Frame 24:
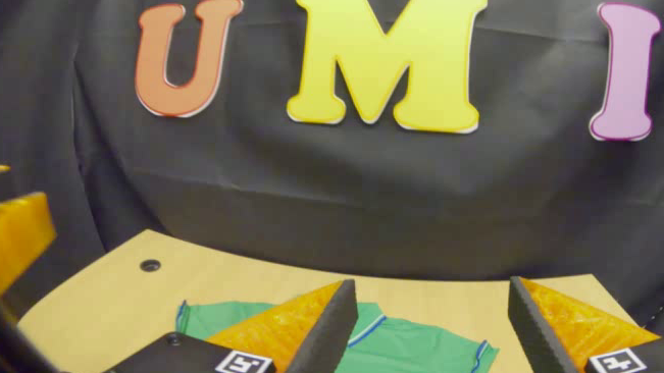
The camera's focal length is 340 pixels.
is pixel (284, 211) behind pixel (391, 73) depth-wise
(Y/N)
Y
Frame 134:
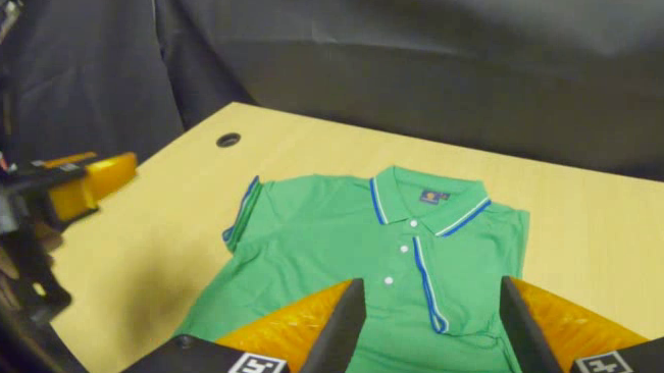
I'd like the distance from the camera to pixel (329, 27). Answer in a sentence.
The depth is 53.7 cm.
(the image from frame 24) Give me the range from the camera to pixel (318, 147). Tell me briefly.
Looks like 62.1 cm.
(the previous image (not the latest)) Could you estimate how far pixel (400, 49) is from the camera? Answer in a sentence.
I'd estimate 53.0 cm.
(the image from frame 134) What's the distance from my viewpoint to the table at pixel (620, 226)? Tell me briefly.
Maybe 34.2 cm.
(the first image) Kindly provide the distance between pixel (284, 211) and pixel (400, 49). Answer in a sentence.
That's roughly 42.7 cm.
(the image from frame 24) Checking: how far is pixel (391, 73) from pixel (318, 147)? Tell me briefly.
Around 20.4 cm, point to point.
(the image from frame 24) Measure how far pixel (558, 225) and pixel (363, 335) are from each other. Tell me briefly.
About 45.2 cm, straight-line.
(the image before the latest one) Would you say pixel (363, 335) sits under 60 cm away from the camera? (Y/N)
Y
